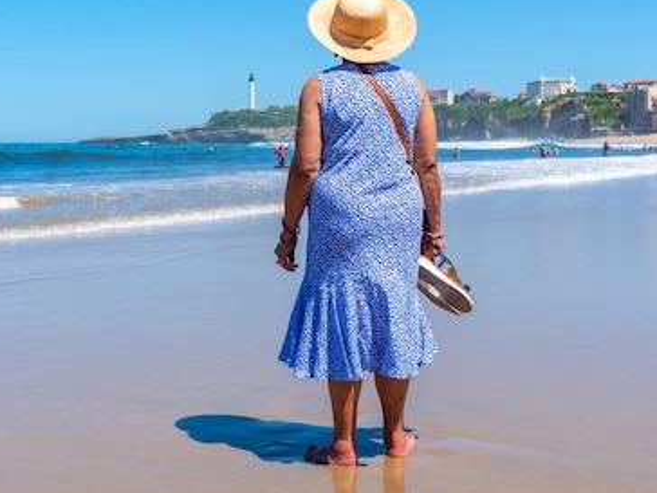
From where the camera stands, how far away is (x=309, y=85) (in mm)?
3524

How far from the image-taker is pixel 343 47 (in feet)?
11.8

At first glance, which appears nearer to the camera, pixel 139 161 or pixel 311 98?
pixel 311 98

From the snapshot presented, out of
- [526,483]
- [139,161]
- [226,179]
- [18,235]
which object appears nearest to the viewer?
[526,483]

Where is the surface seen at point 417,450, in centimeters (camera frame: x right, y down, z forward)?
(36, 82, 385)

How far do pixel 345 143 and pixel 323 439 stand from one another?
132cm

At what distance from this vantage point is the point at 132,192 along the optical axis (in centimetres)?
2352

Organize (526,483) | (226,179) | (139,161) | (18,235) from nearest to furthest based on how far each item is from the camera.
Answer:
1. (526,483)
2. (18,235)
3. (226,179)
4. (139,161)

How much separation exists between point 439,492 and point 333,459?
18.5 inches

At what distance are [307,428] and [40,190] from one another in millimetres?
22458

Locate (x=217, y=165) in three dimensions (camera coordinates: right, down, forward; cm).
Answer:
(-704, -515, 5921)

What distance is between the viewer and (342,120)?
3484 mm

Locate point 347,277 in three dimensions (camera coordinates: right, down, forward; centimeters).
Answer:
(7, 11, 351)

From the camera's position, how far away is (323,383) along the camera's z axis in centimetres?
490

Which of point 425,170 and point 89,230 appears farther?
point 89,230

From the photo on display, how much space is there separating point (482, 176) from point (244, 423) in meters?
29.3

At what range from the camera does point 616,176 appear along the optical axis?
106 feet

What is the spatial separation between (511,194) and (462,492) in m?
19.0

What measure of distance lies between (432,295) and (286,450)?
872 millimetres

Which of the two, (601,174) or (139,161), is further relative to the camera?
(139,161)

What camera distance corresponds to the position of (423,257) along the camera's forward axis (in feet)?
12.5

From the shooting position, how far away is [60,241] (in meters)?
12.0

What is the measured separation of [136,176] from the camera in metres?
38.3
